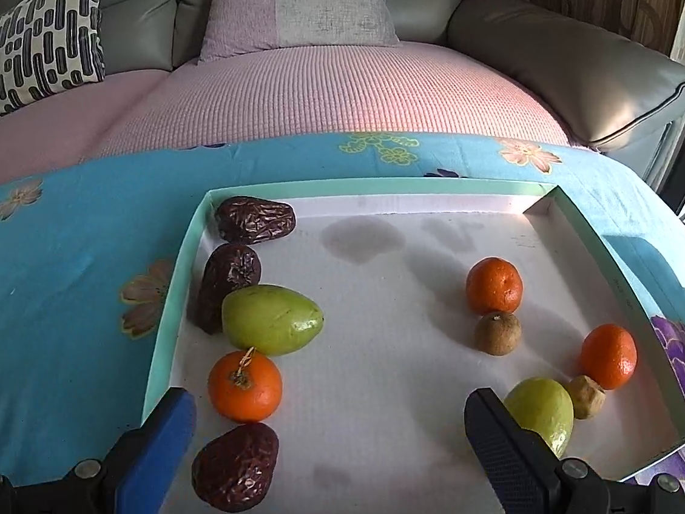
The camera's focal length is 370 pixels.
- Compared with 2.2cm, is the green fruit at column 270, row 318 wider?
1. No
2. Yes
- 2
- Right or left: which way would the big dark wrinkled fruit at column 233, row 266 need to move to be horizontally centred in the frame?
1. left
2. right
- 2
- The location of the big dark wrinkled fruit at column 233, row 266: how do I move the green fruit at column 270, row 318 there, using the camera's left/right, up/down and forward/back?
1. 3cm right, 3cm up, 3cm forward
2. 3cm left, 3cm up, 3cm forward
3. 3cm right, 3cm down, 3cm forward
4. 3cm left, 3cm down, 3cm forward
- 2
